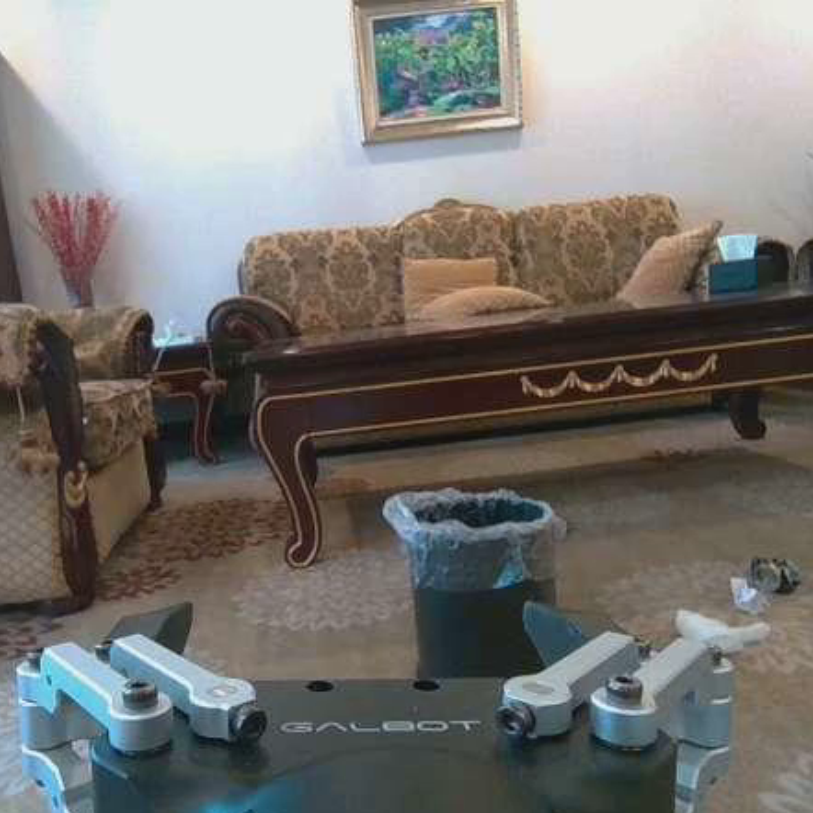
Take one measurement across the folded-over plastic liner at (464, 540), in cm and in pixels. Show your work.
Real span ~ 21.3 cm
Endpoints: (405, 540), (556, 540)
Span in the image = 556 - 405 = 151 px
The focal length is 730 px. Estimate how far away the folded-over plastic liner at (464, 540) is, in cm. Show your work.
Distance = focal length * real span / span in the image = 730 * 21.3 / 151 = 103.0 cm
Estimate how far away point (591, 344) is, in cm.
164.3
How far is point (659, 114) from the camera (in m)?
3.58
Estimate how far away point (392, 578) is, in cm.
159.7
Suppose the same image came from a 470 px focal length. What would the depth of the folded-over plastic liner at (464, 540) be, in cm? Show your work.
Distance = focal length * real span / span in the image = 470 * 21.3 / 151 = 66.3 cm
